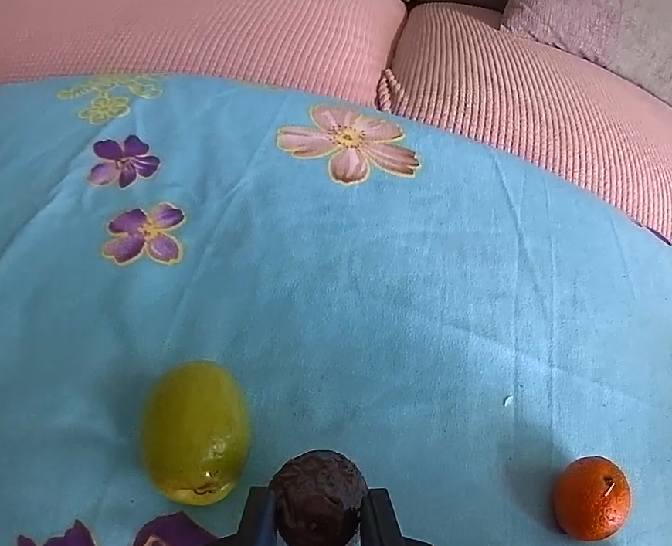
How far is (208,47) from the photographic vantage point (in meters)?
0.394

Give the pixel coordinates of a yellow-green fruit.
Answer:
(192,431)

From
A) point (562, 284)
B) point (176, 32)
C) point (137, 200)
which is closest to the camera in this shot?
point (137, 200)

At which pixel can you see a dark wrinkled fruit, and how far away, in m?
(317, 502), 0.118 m

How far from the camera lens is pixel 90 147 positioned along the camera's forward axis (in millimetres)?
252

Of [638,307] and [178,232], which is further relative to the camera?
[638,307]

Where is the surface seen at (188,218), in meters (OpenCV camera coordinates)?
(-0.072, -0.029, 0.228)

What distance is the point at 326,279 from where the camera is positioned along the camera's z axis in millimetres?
219

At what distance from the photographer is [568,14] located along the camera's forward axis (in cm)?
56.1

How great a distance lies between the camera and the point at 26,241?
0.200 meters

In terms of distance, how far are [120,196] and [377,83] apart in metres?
0.313

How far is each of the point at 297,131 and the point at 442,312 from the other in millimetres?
149

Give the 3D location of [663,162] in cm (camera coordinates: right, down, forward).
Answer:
(35.4, -14.2, 42.2)

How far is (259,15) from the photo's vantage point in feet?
1.485

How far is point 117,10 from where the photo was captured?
432 millimetres

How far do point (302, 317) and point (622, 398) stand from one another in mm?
173

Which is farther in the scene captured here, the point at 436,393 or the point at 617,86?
the point at 617,86

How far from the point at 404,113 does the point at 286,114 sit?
5.78 inches

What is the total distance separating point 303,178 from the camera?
10.37 inches
